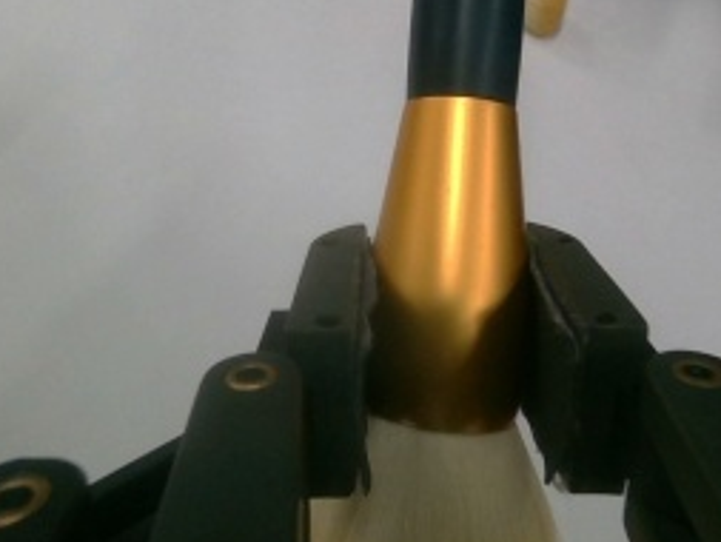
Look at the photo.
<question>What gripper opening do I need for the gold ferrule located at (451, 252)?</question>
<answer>0.018 metres.</answer>
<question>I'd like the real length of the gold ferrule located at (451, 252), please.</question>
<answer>0.040 metres.</answer>
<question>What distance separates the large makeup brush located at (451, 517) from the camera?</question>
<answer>0.069 metres.</answer>
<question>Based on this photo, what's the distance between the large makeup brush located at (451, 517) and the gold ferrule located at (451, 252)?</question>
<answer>0.030 metres.</answer>
